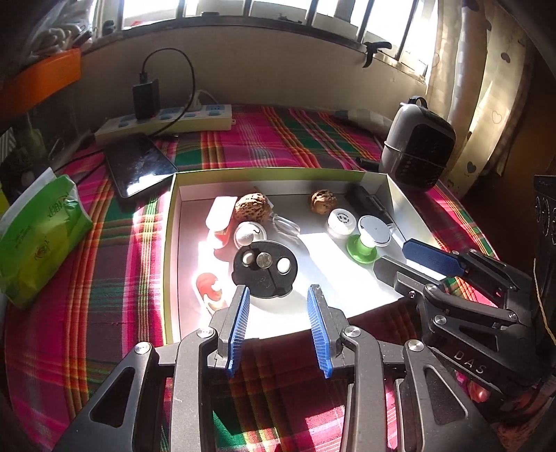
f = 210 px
Seen from the camera, does reaching the black round disc from its left put the hand between the dark tablet and the black round disc? Format: JSON

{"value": "yes"}

A helper must lay a rope straight from the camera to one object. Which requires the shortest rope, the black round disc or the power strip? Format: JSON

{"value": "the black round disc"}

Using screen coordinates where y increases downward, is the dy needed to move a cursor from the black round disc to the power strip positive or negative? Format: JSON

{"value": "negative"}

Scrolling through this picture from its upper end, which of the black round disc or the dark tablet do you come across first? Format: JSON

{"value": "the dark tablet"}

Counting the black round disc and the dark tablet, how many lie further left in the image than the dark tablet: one or none? Format: JSON

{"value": "none"}

If you guide a person sharing the camera's view toward the power strip by clock directions, with 12 straight ahead, is it closer to 3 o'clock or 9 o'clock? Format: JSON

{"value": "9 o'clock"}

